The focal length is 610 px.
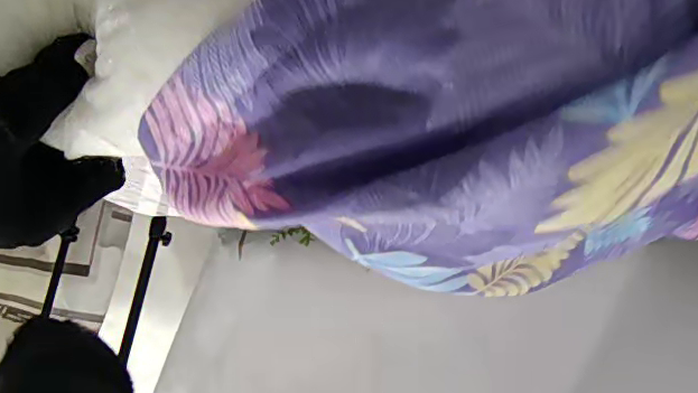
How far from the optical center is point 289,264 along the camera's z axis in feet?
2.821

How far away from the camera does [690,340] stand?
19.43 inches

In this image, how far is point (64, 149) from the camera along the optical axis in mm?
297

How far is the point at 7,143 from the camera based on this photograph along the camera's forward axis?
0.880 feet

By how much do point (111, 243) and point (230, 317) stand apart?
2.161 ft

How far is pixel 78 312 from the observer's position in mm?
1429

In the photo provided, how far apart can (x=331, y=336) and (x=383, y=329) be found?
80 millimetres

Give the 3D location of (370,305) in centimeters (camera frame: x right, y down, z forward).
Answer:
(2.5, 12.9, 70.9)

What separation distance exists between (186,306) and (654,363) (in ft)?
2.359

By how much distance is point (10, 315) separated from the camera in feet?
5.186

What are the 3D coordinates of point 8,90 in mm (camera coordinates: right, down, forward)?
(-141, -42, 267)

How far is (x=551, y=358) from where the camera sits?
1.803ft

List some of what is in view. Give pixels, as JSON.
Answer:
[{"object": "pillowcase", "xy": [506, 66]}]

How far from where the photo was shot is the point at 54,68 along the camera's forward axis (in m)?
0.274

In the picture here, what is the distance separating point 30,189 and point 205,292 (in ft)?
2.311

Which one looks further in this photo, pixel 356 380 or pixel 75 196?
pixel 356 380
